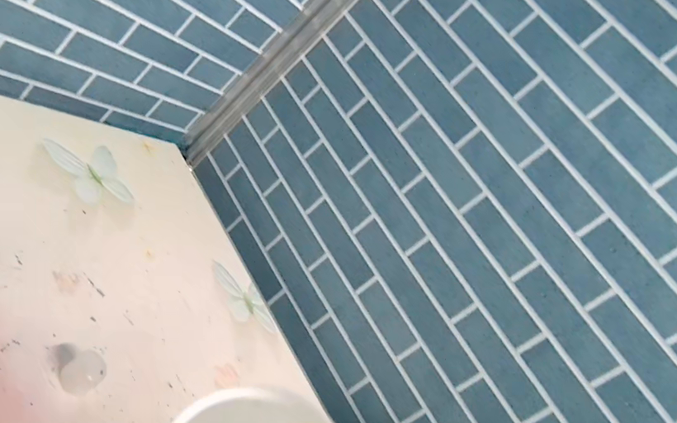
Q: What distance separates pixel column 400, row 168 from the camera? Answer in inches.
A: Depth: 28.8 in.
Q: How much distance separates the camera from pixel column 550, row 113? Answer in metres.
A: Roughly 0.673 m.
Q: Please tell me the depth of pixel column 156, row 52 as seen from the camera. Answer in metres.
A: I'd say 0.653 m.
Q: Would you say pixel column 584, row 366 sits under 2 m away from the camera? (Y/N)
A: Y
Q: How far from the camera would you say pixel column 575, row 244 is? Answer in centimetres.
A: 65.8 cm or so.
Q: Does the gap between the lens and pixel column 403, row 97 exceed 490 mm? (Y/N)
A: Y
